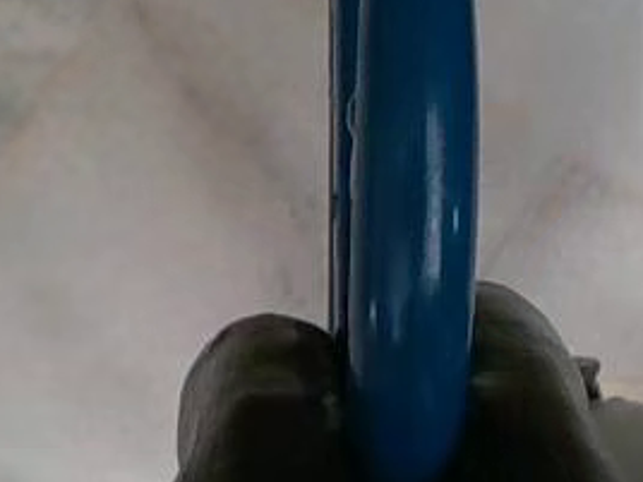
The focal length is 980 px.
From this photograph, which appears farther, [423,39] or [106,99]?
[106,99]

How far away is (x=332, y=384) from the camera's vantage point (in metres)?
0.075

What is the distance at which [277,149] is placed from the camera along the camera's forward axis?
630 millimetres

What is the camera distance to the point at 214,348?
8.5cm

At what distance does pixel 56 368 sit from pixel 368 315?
0.597m

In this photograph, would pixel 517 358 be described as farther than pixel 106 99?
No

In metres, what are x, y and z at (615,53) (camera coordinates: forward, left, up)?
(0.628, -0.186, 0.118)

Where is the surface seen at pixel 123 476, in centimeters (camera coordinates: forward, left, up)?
(63.6, 13.1, -15.6)

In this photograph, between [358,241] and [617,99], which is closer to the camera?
[358,241]

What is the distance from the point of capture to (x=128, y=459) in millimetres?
636

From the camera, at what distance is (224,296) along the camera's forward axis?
63.2cm

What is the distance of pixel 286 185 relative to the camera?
2.068ft

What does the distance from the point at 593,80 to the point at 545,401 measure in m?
0.590

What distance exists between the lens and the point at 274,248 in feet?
2.071

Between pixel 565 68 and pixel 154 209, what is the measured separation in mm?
277

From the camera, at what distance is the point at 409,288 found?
69mm

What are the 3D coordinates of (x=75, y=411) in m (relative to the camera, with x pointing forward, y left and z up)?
(0.635, 0.162, -0.113)

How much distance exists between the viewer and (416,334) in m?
0.069

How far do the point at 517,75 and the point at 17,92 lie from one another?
1.051 feet

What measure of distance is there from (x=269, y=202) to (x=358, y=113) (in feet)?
1.837
